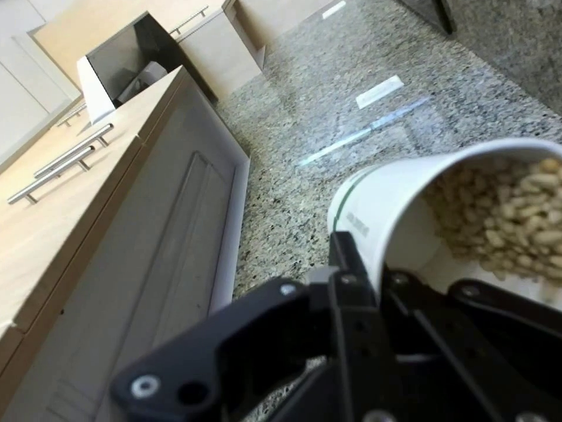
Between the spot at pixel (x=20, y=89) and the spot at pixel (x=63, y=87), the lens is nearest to the spot at pixel (x=20, y=89).
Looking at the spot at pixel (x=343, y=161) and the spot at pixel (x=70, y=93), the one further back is the spot at pixel (x=70, y=93).
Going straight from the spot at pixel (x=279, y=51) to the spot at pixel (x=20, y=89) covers 4 feet.
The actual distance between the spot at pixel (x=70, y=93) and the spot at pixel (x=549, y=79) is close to 7 feet.
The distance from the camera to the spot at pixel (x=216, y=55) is 7 feet.
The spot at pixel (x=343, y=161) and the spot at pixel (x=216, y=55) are 4 feet apart.
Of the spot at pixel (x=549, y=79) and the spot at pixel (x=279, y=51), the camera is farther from the spot at pixel (x=279, y=51).
